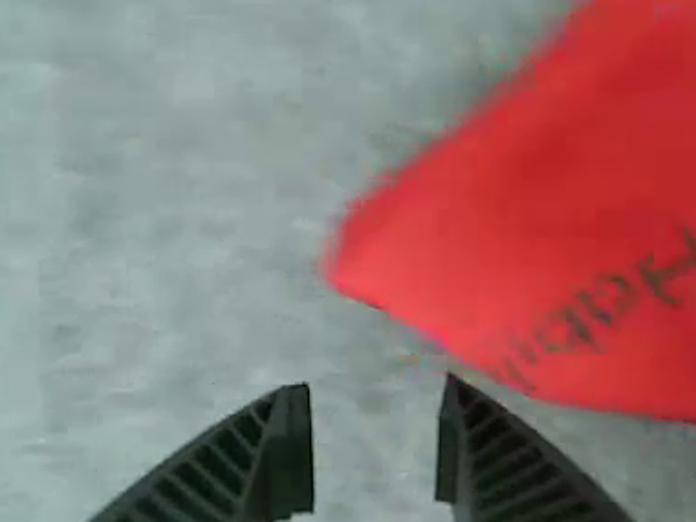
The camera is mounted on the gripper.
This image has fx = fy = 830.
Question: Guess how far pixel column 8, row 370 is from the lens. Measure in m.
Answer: 0.283

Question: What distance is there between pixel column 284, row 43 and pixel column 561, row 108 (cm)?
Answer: 9.5

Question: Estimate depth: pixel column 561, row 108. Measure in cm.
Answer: 25.3

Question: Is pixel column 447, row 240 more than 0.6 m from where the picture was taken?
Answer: no

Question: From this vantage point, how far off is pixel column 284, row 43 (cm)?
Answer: 28.0

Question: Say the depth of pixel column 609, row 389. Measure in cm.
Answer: 24.0

